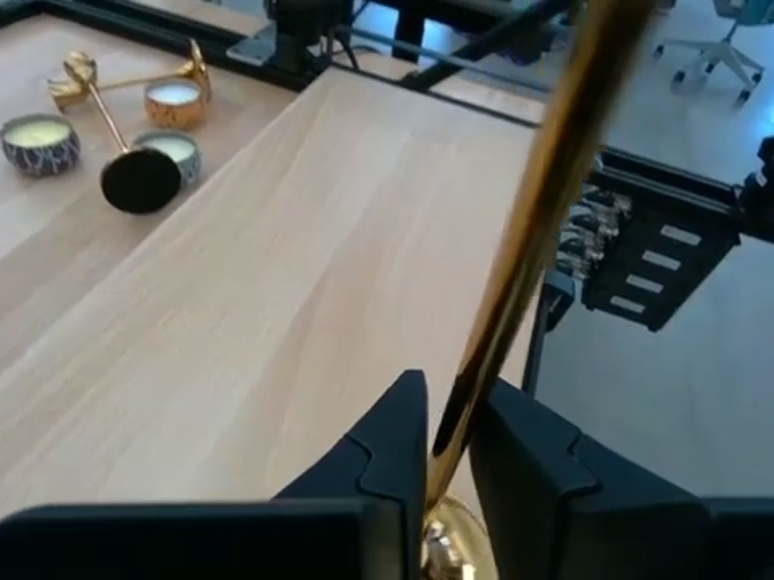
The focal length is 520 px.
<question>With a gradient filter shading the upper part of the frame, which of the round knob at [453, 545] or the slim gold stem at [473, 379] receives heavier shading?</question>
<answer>the slim gold stem</answer>
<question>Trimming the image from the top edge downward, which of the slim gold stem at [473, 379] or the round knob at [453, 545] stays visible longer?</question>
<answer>the round knob</answer>
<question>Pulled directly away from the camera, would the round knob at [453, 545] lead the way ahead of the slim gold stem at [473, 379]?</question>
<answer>yes</answer>
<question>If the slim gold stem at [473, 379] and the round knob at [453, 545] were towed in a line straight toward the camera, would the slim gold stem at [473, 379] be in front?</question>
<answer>yes</answer>
